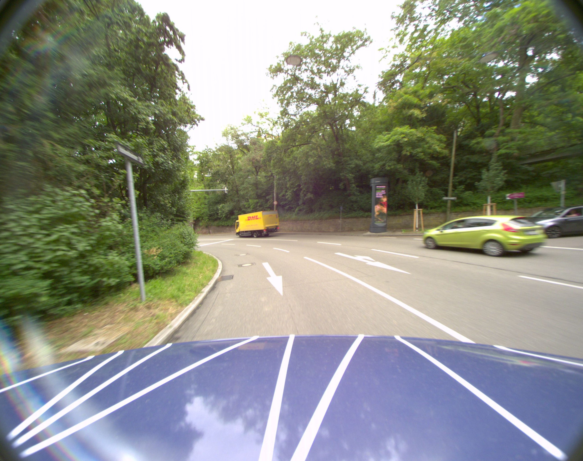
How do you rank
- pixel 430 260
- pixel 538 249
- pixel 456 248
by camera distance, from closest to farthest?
1. pixel 538 249
2. pixel 430 260
3. pixel 456 248

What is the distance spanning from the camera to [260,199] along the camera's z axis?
35.4 m

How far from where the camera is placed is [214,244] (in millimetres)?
25574

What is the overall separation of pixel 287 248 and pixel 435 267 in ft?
31.9

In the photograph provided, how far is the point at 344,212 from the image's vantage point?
24.5 m

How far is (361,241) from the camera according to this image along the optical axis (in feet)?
50.9

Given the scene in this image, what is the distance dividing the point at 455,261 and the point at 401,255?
2116 millimetres

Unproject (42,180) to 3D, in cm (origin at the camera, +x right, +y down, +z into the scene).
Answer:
(-430, -89, 352)

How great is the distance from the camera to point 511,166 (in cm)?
1822

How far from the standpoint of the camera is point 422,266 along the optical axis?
7.08m

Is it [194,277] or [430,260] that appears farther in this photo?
[430,260]

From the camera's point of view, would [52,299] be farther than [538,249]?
No

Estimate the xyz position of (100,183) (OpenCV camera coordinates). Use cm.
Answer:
(-530, -135, 564)

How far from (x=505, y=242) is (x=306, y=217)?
23.1m

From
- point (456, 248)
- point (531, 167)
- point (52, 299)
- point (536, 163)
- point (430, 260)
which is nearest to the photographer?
point (52, 299)

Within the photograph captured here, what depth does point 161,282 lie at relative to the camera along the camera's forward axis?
19.9 ft

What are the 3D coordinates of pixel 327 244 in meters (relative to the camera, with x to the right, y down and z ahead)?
(2.62, 0.88, 15.40)

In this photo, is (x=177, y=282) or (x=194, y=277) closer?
(x=177, y=282)

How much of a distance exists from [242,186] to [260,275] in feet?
99.6

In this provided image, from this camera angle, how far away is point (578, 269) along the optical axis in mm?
5546

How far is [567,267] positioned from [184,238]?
12.5 meters

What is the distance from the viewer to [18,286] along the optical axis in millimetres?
3045

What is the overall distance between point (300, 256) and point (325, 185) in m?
23.3
